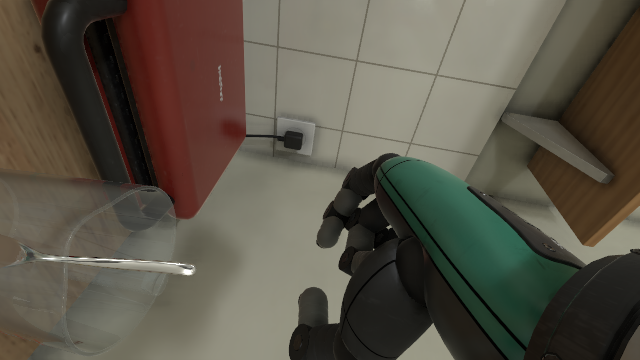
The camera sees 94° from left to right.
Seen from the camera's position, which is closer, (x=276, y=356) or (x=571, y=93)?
(x=276, y=356)

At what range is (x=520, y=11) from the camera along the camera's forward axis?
0.480 m

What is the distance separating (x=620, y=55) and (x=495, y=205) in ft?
1.942

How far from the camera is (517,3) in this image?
47.4 centimetres

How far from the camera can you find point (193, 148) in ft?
1.122

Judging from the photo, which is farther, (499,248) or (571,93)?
(571,93)

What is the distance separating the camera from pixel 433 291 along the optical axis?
8.2 cm

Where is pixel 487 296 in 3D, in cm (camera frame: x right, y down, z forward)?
(3.9, 2.7, 7.0)

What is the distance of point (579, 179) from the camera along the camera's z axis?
1.648ft

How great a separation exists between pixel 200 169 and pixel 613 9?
663mm

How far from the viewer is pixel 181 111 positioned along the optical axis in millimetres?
302

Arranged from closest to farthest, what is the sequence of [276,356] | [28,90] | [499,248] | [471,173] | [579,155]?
1. [499,248]
2. [28,90]
3. [276,356]
4. [579,155]
5. [471,173]

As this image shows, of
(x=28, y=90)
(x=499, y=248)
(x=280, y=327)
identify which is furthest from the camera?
(x=280, y=327)

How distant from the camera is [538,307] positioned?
6.4 centimetres

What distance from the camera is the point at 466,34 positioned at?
0.509 meters

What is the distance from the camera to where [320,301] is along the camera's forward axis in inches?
6.08

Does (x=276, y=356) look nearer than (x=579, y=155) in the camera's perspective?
Yes

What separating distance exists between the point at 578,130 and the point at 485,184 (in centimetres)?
21.1

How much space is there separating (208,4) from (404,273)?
340 mm

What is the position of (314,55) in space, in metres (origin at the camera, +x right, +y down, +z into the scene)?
(-0.010, -0.233, 0.563)

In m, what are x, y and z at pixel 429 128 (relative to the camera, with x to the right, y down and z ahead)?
(0.227, -0.107, 0.624)

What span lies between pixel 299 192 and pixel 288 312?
26.0 centimetres

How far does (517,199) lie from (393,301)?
764mm
